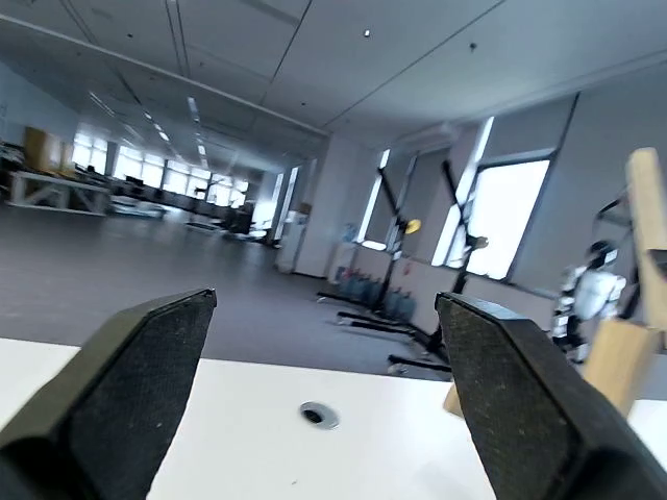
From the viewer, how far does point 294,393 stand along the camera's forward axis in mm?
461

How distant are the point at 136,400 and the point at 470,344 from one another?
0.075 metres

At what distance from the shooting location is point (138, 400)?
64mm

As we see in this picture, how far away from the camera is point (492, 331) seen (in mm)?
69

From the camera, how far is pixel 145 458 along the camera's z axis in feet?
0.215

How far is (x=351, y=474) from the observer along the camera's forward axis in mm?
336

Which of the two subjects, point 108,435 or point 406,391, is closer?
point 108,435

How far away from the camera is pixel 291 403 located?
432mm

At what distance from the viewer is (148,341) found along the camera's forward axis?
6.7cm

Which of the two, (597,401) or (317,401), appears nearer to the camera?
(597,401)

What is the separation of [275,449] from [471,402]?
1.059 feet

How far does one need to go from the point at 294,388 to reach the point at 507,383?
1.465 ft

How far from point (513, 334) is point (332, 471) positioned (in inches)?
13.19

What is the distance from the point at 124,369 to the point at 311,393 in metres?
0.444

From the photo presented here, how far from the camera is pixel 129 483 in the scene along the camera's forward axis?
0.061m

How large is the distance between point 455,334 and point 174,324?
0.073 meters

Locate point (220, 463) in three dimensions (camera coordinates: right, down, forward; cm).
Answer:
(-10.9, 18.3, 30.7)

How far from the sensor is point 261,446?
1.120ft

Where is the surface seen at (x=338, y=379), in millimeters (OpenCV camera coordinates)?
(8, 182, 538)

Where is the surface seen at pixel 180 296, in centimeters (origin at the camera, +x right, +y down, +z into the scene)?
(-4.1, 0.6, 8.6)
